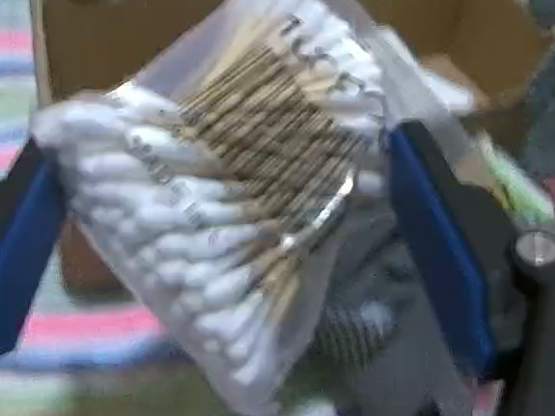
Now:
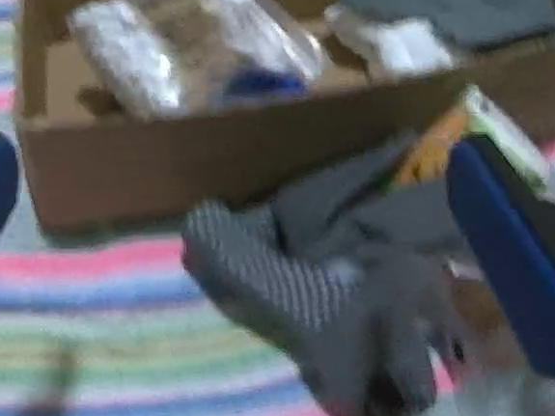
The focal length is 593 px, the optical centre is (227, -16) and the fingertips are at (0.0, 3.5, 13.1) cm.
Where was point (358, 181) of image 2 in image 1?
[386, 229]
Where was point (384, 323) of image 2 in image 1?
[424, 358]
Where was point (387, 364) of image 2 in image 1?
[433, 393]
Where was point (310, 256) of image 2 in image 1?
[342, 300]
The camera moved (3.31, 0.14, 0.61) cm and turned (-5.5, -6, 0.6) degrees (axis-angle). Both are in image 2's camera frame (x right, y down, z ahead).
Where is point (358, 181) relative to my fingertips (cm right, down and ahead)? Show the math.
In image 1: (386, 229)
Lens distortion: large, but it has little effect on this depth
With the camera's turn undone = (386, 229) rotated by (5.5, 6, -0.6) degrees = (450, 170)
Disparity in x = 450 − 358 = 92 px
Pixels from centre = 450 − 227 = 223 px
Depth = (focal length × move right − pixels from centre × move ahead) / disparity = (593 × 3.31 − 223 × 0.61) / 92 = (1962.83 − 136.03) / 92 = 1826.8 / 92 = 19.9 cm
Right of the camera ≈ 4.7 cm
Down from the camera ≈ 7.0 cm
Offset = (right, down, depth) − fingertips = (4.7, 7.0, 19.9) − (0.0, 3.5, 13.1) = (4.7, 3.5, 6.8) cm
Between the fingers? no
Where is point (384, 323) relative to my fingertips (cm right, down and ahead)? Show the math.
In image 1: (424, 358)
Lens distortion: too large to triangulate
Depth by eye ≈ 15.0 cm
Right of the camera ≈ 4.7 cm
Down from the camera ≈ 10.0 cm
Offset = (right, down, depth) − fingertips = (4.7, 10.0, 15.0) − (0.0, 3.5, 13.1) = (4.7, 6.5, 1.9) cm
Between the fingers? no
